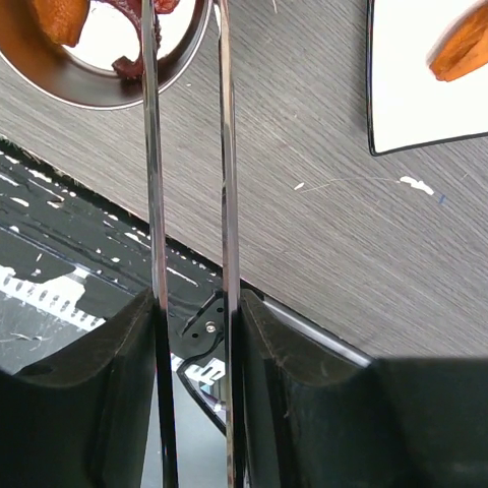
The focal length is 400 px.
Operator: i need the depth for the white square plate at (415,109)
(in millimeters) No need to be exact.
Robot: 255 mm.
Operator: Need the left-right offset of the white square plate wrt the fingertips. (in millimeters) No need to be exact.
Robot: Right 139 mm.
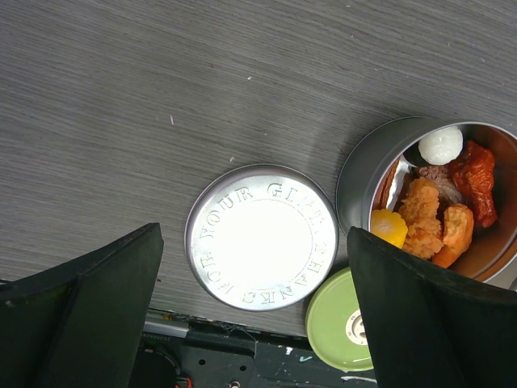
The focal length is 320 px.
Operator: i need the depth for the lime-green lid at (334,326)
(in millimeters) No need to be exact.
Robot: 300 mm.
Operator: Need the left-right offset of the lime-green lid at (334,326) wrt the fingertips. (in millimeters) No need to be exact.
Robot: Right 75 mm.
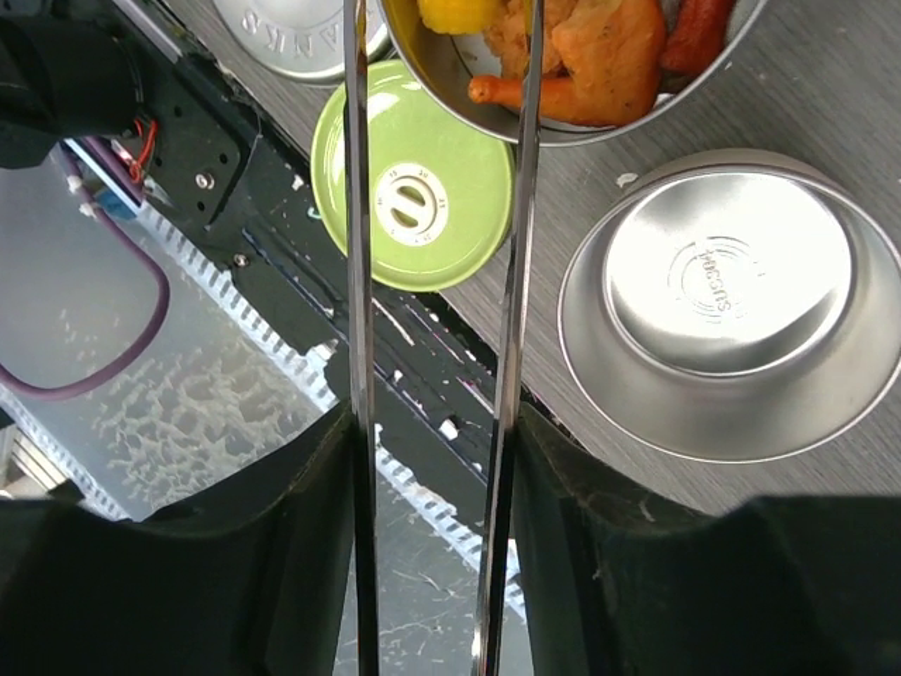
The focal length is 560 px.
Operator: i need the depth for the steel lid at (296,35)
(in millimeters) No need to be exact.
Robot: 273 mm.
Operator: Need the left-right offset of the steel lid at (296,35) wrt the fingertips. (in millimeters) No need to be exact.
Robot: Left 71 mm.
